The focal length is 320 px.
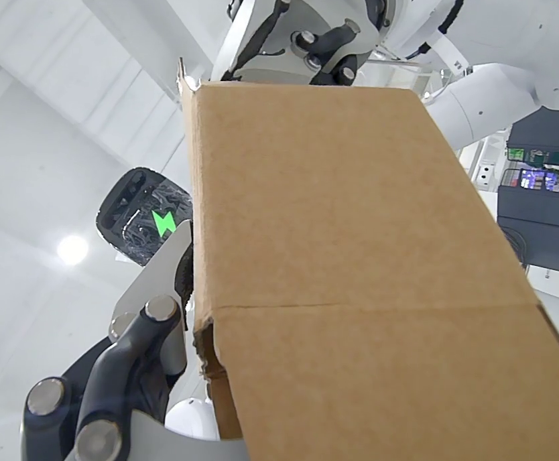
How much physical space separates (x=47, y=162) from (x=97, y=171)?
18.88 inches

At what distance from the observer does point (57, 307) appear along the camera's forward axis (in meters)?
3.083

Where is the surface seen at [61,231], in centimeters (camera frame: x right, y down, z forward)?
(-225.4, 1.8, 298.7)

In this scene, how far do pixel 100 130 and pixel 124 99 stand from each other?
0.432 meters

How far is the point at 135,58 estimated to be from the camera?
10.942ft

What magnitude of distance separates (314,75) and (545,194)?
19.235 feet

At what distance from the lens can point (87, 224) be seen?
3.160 metres

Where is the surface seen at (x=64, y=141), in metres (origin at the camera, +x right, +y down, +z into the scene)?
(-2.141, -0.886, 2.866)

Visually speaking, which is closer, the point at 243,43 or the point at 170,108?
the point at 243,43

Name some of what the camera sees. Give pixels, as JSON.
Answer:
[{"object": "carton", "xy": [361, 288]}]

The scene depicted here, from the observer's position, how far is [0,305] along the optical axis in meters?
2.682

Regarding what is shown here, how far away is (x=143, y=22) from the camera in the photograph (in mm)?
3416

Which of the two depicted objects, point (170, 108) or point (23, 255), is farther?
point (170, 108)

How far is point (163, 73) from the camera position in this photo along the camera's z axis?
3651mm

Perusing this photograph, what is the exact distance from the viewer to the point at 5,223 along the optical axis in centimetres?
261.3

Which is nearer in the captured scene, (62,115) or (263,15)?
(263,15)

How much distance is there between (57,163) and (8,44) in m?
1.086

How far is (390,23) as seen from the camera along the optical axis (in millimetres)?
227
